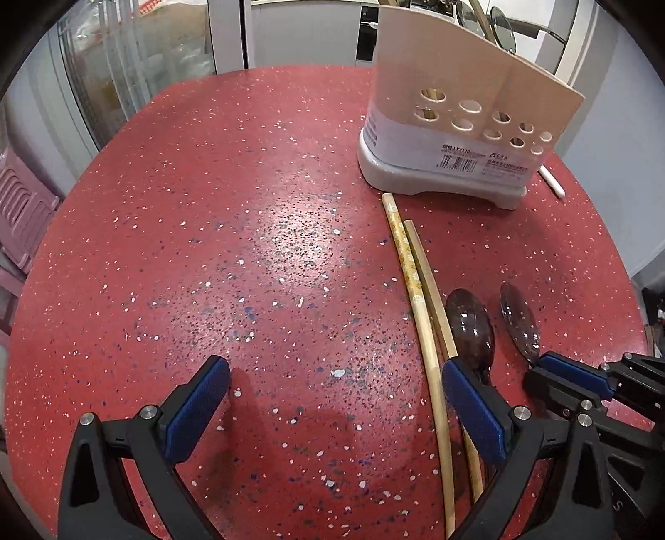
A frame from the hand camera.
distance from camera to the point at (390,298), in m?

0.141 m.

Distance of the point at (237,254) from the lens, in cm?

14.9 cm.

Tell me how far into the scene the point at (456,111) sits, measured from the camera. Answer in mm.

115 mm.

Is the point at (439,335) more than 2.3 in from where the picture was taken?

Yes.

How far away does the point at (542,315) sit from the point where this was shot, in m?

0.141 m.

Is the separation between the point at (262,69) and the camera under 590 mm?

Yes.

